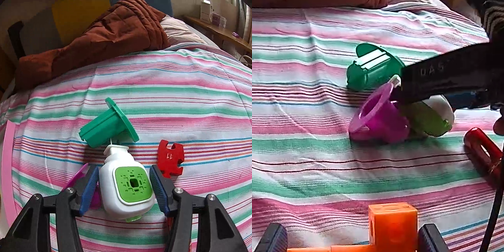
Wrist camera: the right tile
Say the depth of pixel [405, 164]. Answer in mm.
Approximately 249 millimetres.
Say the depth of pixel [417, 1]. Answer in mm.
Approximately 614 millimetres.
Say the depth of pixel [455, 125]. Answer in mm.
Approximately 323 millimetres.
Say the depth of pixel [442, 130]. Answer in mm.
Approximately 264 millimetres.
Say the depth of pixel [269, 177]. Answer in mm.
Approximately 190 millimetres.
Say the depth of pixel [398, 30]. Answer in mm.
Approximately 458 millimetres.
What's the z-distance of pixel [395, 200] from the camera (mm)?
That's 215 millimetres.
